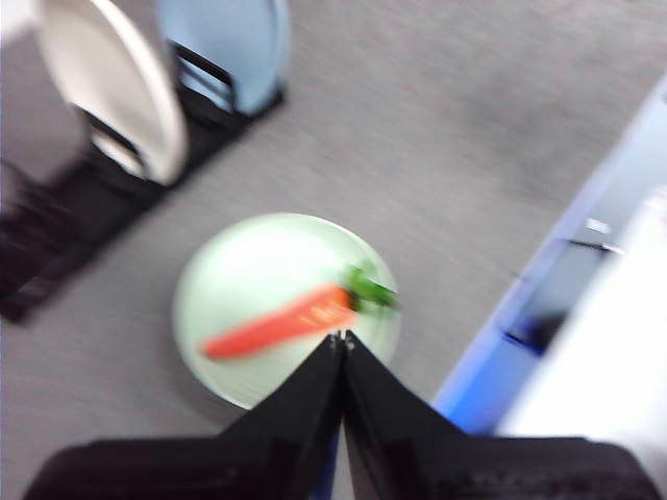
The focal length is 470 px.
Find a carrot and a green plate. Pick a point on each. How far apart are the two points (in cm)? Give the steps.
Carrot: pixel (323, 309), depth ~ 45.9 cm
Green plate: pixel (267, 259), depth ~ 49.6 cm
Difference across the image ~ 7.7 cm
Depth difference = 49.6 - 45.9 = 3.7 cm
Distance = sqrt(difference across the image**2 + depth difference**2) = sqrt(7.7**2 + 3.7**2) = 8.5 cm
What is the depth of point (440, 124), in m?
0.601
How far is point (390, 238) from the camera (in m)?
0.515
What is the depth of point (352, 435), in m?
0.103
